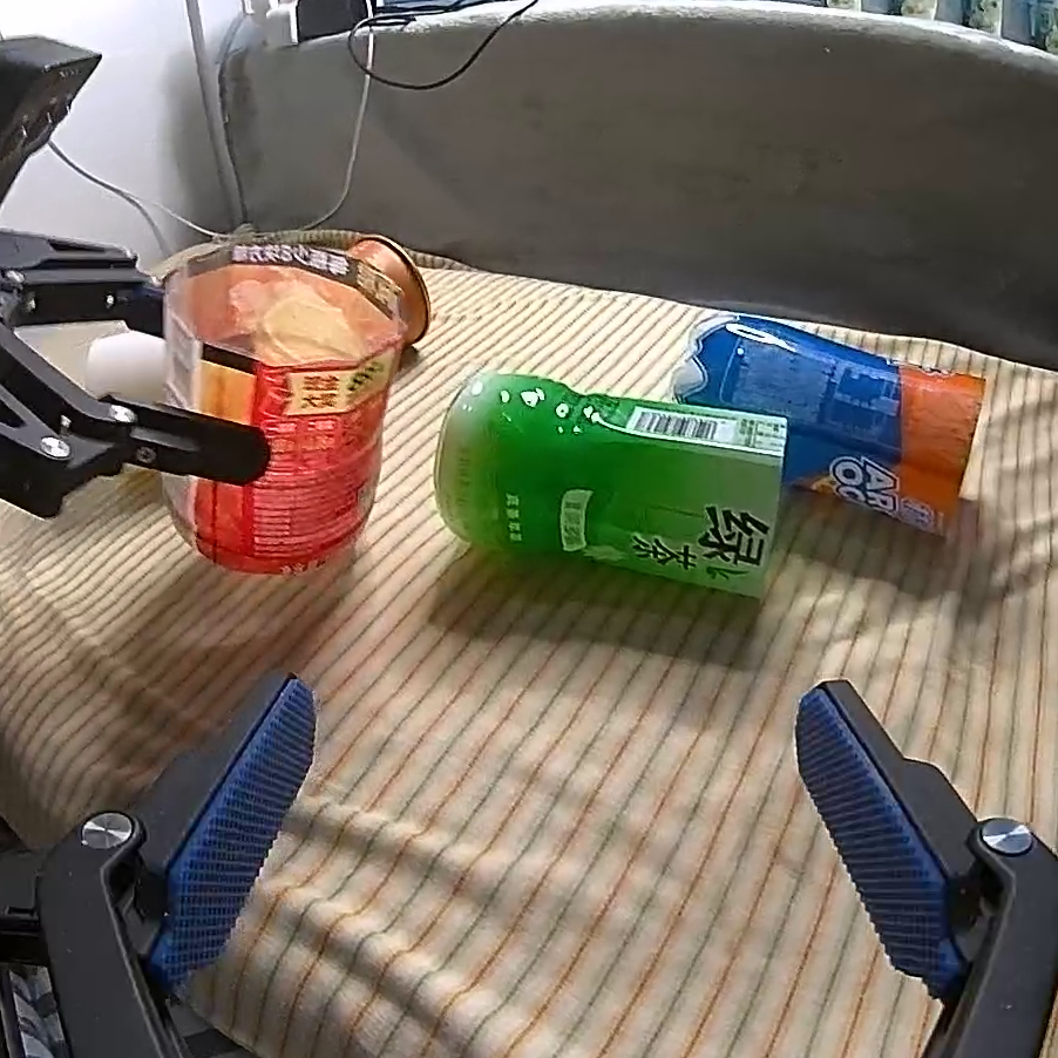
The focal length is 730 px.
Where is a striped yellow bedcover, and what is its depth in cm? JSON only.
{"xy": [555, 924], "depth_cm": 16.2}
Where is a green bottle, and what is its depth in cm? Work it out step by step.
Pixel: (672, 490)
Endpoints: (437, 452), (776, 508)
Apparent size = √((776 − 437)² + (508 − 452)²) = 344 px
Actual size ≈ 11.3 cm
Distance = focal length × actual size ÷ apparent size = 730 × 11.3 ÷ 344 = 24.0 cm
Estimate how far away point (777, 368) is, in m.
0.262
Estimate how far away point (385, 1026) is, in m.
0.140
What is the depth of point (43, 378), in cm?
15.8
